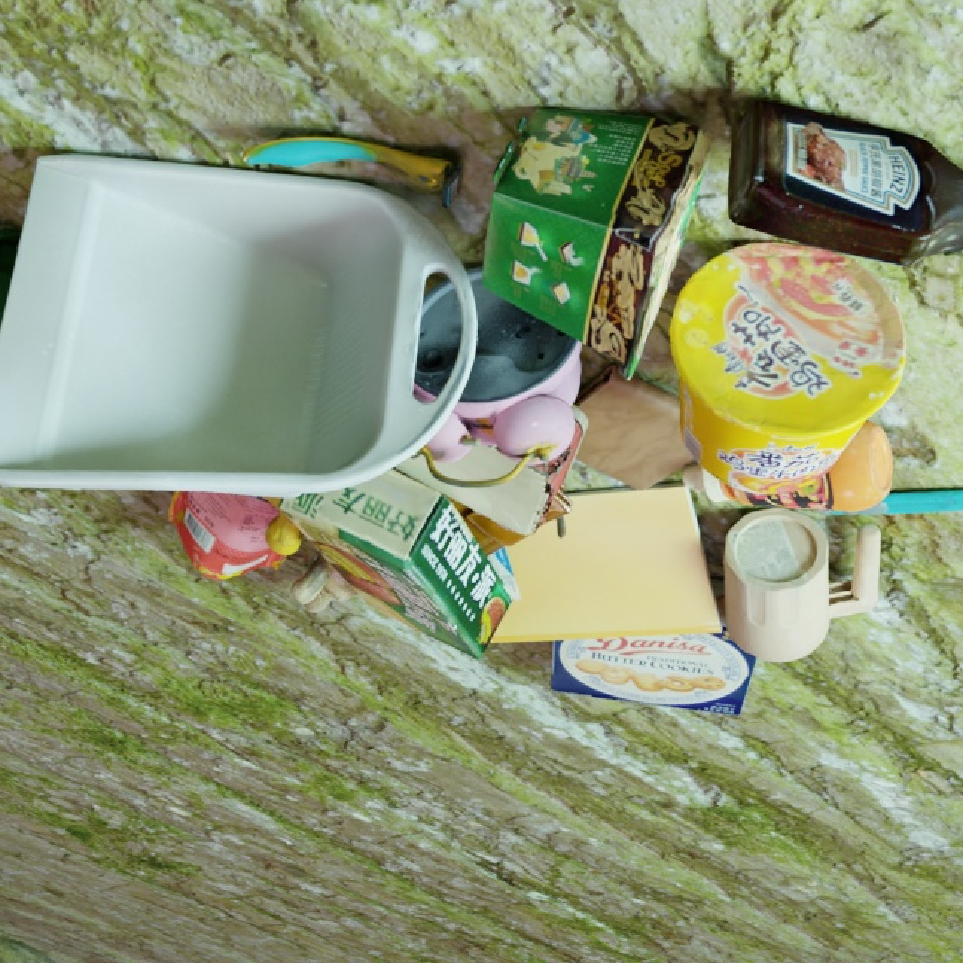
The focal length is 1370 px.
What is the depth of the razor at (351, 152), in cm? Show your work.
Edge pixels: (246, 150), (454, 195)
Real size across the view ≈ 12.8 cm
Apparent size = √((454 − 246)² + (195 − 150)²) = 213 px
Distance from the camera = focal length × real size ÷ apparent size = 1370 × 12.8 ÷ 213 = 82.3 cm
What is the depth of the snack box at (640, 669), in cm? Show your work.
Edge pixels: (552, 650), (751, 676)
Real size across the view ≈ 18.1 cm
Apparent size = √((751 − 552)² + (676 − 650)²) = 201 px
Distance from the camera = focal length × real size ÷ apparent size = 1370 × 18.1 ÷ 201 = 123.4 cm
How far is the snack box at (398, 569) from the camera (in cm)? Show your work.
Edge pixels: (282, 499), (493, 633)
Real size across the view ≈ 19.3 cm
Apparent size = √((493 − 282)² + (633 − 499)²) = 250 px
Distance from the camera = focal length × real size ÷ apparent size = 1370 × 19.3 ÷ 250 = 105.8 cm
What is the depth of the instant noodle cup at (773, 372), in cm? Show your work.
Edge pixels: (787, 242), (787, 504)
Real size across the view ≈ 16.4 cm
Apparent size = 504 − 242 = 262 px
Distance from the camera = focal length × real size ÷ apparent size = 1370 × 16.4 ÷ 262 = 85.8 cm
